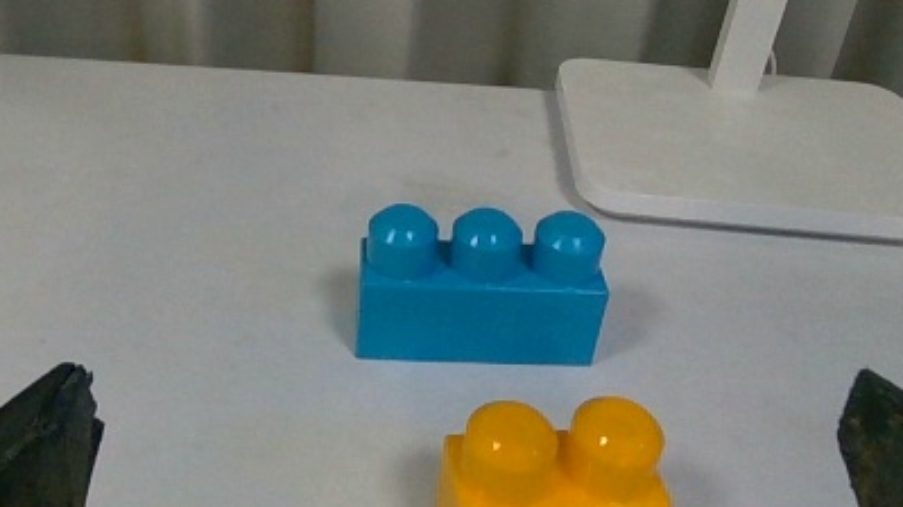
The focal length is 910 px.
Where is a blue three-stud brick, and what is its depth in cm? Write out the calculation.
Pixel: (478, 297)
Edge pixels: (361, 280), (607, 290)
Size in the image = √((607 - 361)² + (290 - 280)²) = 246 px
Actual size ≈ 9.7 cm
Depth = focal length × actual size / size in the image = 910 × 9.7 / 246 = 35.9 cm
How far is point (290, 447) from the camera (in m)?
0.331
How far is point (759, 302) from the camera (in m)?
0.421
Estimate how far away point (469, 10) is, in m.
0.661
